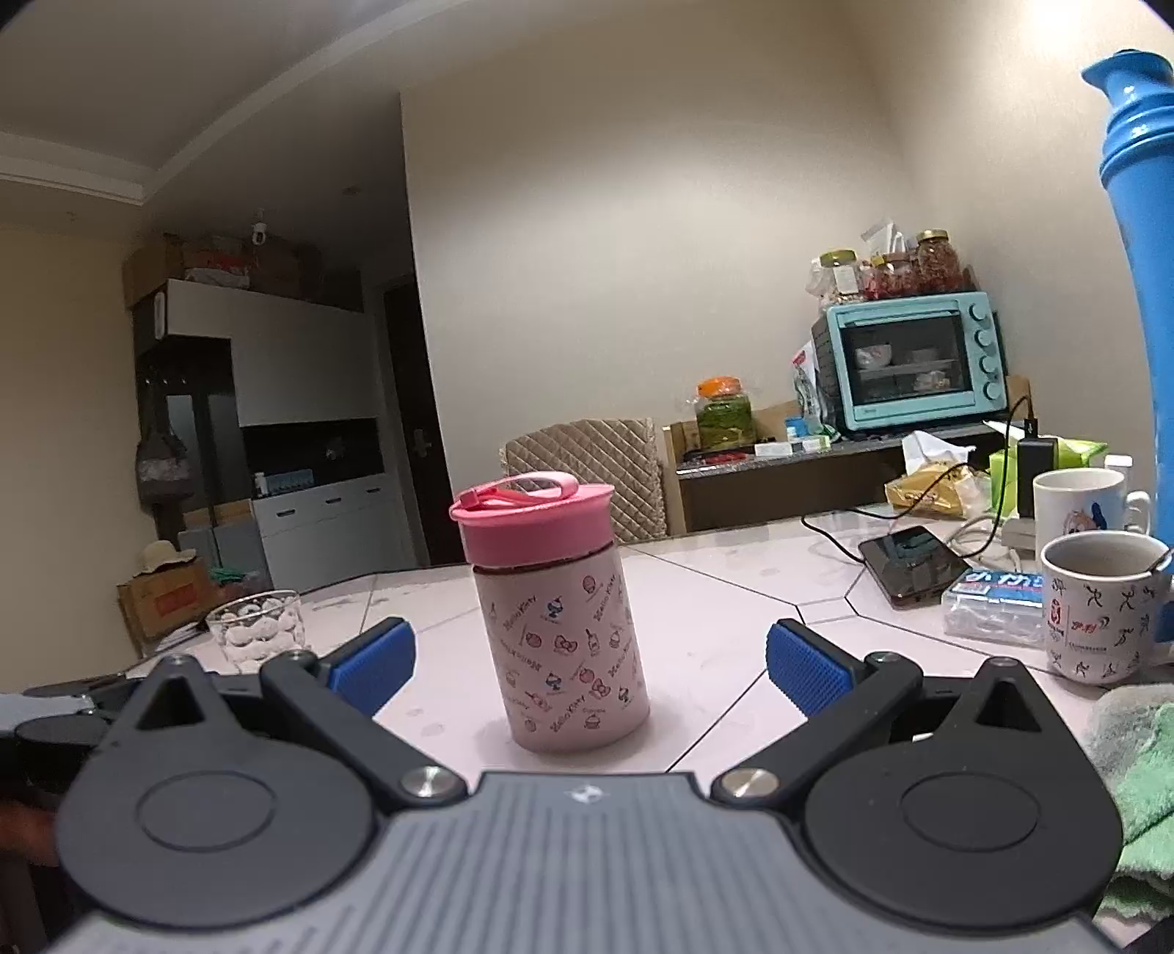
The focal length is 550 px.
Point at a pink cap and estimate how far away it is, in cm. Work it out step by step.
Location: (507, 528)
Endpoints: (461, 531), (608, 506)
Apparent size = √((608 − 461)² + (531 − 506)²) = 149 px
Actual size ≈ 7.7 cm
Depth = focal length × actual size ÷ apparent size = 550 × 7.7 ÷ 149 = 28.4 cm
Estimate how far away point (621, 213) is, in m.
1.448
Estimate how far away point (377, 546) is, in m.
2.932
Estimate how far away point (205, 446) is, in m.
2.149
